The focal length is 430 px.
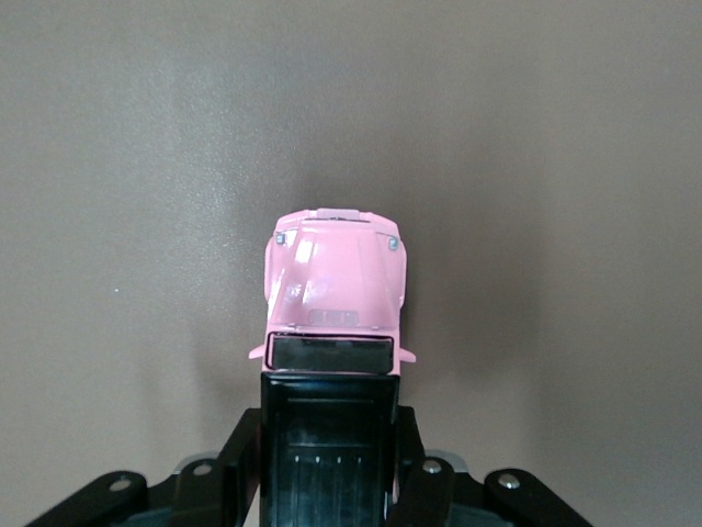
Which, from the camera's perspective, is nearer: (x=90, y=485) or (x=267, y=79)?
(x=90, y=485)

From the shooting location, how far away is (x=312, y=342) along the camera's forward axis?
0.130 metres

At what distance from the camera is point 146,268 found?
166mm

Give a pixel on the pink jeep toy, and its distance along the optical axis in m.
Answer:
(335,289), 0.134 m

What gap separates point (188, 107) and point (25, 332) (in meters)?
0.108

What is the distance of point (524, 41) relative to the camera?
0.171 m

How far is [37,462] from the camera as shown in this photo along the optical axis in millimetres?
170

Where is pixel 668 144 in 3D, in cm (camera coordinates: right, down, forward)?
(13.5, -5.3, 18.1)

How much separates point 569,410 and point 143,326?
7.34 inches

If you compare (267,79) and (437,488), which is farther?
(267,79)

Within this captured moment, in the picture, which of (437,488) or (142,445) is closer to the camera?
(437,488)

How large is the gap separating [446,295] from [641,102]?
0.379ft

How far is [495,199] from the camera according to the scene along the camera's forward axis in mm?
177

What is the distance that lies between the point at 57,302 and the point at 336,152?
0.124 metres

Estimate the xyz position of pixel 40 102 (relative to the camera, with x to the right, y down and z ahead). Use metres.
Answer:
(-0.117, -0.062, 0.157)

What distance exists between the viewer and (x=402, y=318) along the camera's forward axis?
0.179 meters

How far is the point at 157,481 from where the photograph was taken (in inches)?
6.90

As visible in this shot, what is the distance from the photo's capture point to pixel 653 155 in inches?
7.11
